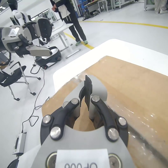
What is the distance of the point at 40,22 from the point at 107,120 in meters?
0.301

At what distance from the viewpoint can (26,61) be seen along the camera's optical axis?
3023mm

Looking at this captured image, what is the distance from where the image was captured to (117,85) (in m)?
0.149

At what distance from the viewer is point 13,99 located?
170.8 centimetres

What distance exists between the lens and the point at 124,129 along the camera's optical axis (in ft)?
0.206

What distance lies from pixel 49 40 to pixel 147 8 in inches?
171.23

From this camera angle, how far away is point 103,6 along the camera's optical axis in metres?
3.657

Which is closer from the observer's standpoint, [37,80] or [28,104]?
[28,104]

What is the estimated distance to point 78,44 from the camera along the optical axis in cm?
234.8

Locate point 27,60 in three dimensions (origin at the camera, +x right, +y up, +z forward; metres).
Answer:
(-2.288, 0.958, 3.029)

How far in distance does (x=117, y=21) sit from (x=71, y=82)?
3318 millimetres

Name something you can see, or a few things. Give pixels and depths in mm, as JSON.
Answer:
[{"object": "box", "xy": [138, 82], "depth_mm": 137}, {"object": "office chair", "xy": [6, 75], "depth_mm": 1309}]

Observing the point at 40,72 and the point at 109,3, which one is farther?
the point at 109,3

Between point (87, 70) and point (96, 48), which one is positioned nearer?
point (87, 70)

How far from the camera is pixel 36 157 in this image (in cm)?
4.7

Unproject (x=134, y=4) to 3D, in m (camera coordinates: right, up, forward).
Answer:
(2.366, 3.695, 3.010)

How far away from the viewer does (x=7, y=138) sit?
114.0cm

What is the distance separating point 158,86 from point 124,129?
11.2 cm
